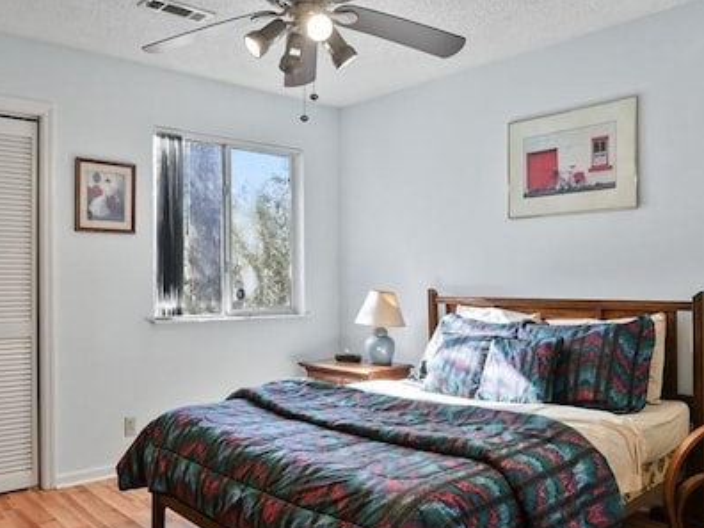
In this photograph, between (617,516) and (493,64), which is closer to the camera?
(617,516)

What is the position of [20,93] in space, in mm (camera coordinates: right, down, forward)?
(-1840, -949, 3530)

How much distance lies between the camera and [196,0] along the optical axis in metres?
3.13

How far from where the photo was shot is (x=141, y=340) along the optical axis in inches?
158

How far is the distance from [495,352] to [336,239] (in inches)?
82.6

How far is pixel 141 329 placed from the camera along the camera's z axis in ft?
13.2

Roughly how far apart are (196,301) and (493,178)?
6.82 ft

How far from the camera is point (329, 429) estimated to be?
8.94 feet

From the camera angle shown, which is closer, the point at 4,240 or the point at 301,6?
the point at 301,6

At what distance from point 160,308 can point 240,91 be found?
1.62 m

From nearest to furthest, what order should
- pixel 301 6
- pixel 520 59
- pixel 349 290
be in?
pixel 301 6, pixel 520 59, pixel 349 290

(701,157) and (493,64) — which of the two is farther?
(493,64)

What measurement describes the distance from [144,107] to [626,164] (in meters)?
2.80

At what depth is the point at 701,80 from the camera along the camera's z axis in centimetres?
348

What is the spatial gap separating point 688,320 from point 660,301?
154 mm

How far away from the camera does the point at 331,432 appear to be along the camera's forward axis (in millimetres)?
2673

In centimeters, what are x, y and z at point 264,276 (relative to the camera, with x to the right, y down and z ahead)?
(-65, 9, 484)

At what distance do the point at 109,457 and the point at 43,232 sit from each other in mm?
1404

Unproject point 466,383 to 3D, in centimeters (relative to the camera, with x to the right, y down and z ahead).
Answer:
(58, 61, 349)

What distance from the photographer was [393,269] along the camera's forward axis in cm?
486

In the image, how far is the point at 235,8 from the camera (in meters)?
3.25

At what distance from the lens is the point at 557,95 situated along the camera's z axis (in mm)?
4010

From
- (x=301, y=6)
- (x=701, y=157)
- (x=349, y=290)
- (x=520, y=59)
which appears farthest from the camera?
(x=349, y=290)
